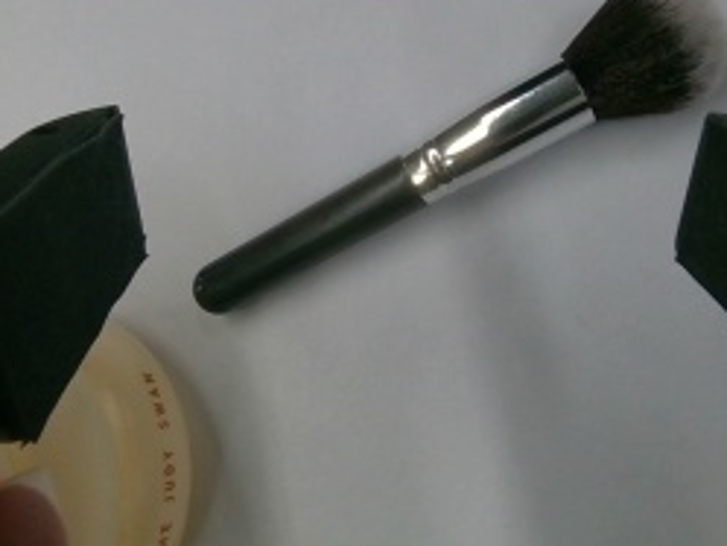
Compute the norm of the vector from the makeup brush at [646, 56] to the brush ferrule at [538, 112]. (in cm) 2.9
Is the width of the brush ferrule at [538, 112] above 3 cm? No
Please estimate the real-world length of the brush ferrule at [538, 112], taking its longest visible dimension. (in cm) 5.0
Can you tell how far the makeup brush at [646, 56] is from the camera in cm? 15.4
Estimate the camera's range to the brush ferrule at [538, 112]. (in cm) 16.6
